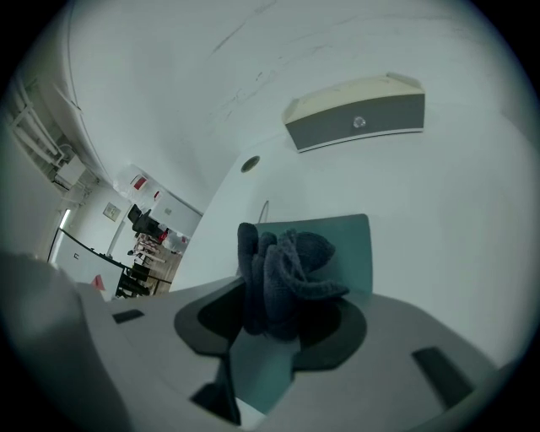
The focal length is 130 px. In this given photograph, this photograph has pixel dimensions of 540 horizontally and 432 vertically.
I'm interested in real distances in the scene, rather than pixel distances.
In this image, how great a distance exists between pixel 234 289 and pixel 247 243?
37 millimetres

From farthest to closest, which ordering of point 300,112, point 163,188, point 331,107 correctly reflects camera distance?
point 163,188, point 300,112, point 331,107

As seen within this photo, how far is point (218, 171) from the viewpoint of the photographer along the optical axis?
1.860ft

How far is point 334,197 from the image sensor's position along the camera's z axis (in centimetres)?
14.6

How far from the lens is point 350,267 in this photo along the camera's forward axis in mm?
87

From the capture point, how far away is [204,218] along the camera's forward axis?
12.50 inches

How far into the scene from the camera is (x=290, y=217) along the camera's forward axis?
0.169m

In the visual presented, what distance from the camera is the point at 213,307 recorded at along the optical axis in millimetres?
61

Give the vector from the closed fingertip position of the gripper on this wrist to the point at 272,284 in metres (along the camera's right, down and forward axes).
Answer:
(0.008, -0.007, -0.029)

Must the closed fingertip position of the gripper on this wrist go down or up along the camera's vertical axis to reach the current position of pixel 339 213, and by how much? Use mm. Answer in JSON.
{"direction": "up", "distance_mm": 55}

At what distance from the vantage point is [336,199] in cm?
14.4

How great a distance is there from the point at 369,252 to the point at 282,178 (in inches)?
7.02

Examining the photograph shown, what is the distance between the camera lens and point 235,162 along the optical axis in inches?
16.35

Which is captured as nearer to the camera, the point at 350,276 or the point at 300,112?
the point at 350,276

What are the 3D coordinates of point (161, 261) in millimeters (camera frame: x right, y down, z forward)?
(-2314, 979, 2128)

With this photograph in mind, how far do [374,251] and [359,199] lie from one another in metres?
0.061

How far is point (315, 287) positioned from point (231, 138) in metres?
0.471

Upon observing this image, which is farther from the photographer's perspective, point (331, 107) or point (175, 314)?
point (331, 107)

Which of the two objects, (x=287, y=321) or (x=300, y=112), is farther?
(x=300, y=112)

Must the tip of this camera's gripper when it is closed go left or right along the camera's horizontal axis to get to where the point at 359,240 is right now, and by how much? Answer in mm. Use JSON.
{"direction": "right", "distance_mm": 81}

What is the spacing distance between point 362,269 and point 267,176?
0.742 ft

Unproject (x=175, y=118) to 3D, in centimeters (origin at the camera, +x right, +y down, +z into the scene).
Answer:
(-35.7, -36.0, 34.0)

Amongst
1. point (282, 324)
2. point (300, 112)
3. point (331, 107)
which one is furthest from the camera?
point (300, 112)

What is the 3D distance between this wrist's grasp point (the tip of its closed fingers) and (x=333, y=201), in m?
0.114

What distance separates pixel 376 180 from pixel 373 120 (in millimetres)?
103

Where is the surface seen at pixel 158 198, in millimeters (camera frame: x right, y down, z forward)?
(-987, -143, 901)

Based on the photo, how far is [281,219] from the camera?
0.175 m
